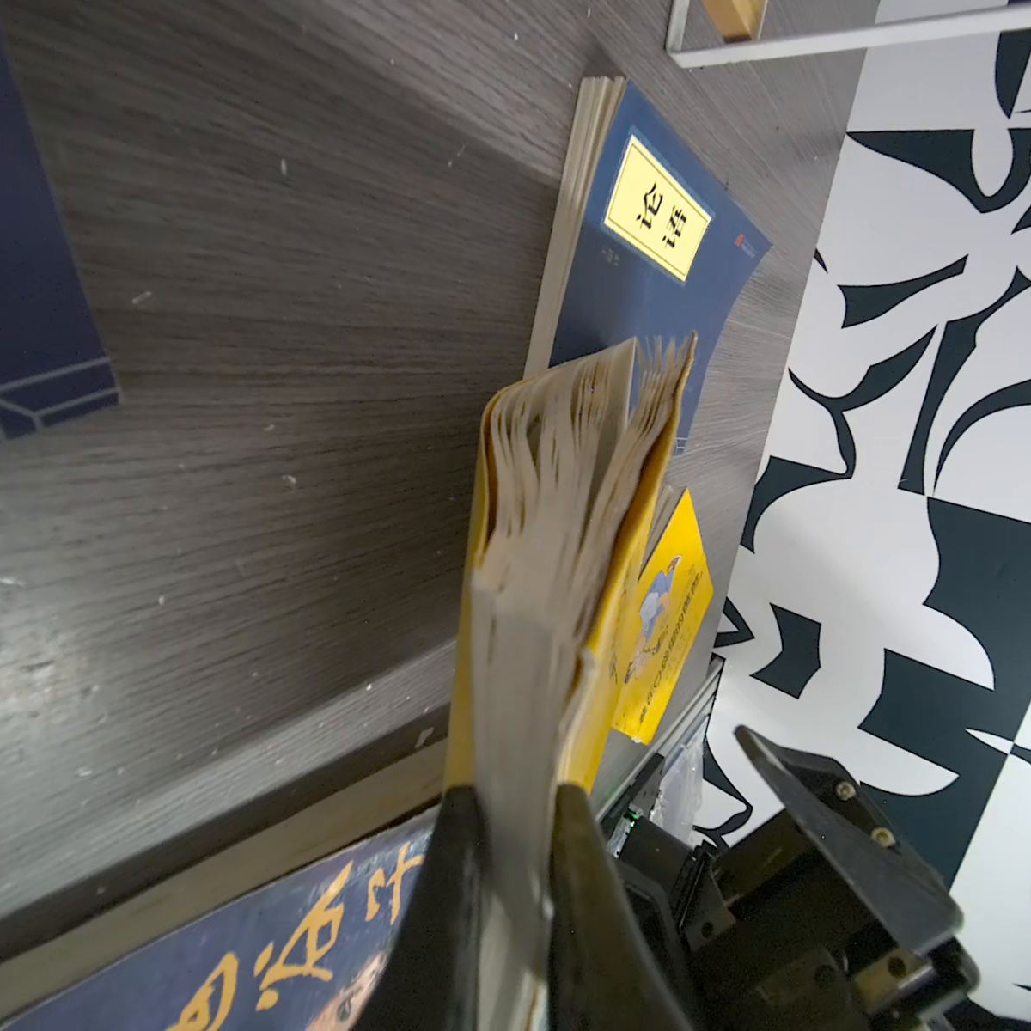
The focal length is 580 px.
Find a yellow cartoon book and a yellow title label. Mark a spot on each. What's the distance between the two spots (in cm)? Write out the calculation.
Yellow cartoon book: at (640, 689), depth ≈ 43.5 cm
Yellow title label: at (657, 216), depth ≈ 24.6 cm
Difference in the image plane ≈ 25.1 cm
Depth difference = 43.5 − 24.6 = 18.9 cm
Total distance = √(difference in the image plane² + depth difference²) = √(25.1² + 18.9²) = 31.4 cm
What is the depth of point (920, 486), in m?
0.606
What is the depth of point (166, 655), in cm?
13.9
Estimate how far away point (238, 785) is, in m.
0.168
